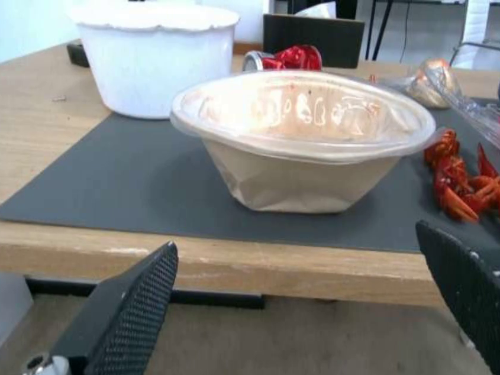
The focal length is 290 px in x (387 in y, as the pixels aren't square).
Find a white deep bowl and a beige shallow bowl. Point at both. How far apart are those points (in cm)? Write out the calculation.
White deep bowl: at (156, 56), depth ≈ 34.1 cm
Beige shallow bowl: at (304, 142), depth ≈ 18.3 cm
Gap in the image plane ≈ 19.0 cm
Depth gap = 34.1 - 18.3 = 15.8 cm
Total distance = √(gap in the image plane² + depth gap²) = √(19.0² + 15.8²) = 24.7 cm
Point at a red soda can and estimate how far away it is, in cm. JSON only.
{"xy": [288, 58], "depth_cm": 48.5}
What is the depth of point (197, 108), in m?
0.24
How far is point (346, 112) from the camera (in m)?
0.28
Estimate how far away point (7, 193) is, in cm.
26.1
